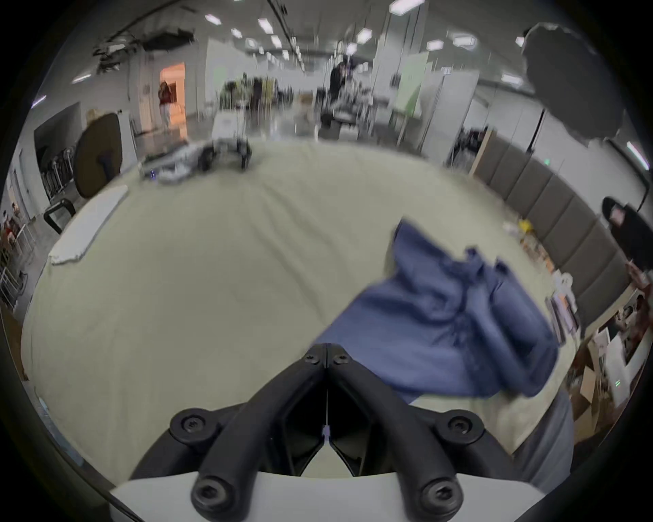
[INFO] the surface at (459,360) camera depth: 20.1 cm
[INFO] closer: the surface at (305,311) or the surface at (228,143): the surface at (305,311)
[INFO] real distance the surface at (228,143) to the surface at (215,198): 22.2 cm
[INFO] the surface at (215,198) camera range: 37.7 cm
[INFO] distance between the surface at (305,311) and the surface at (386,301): 10.9 cm
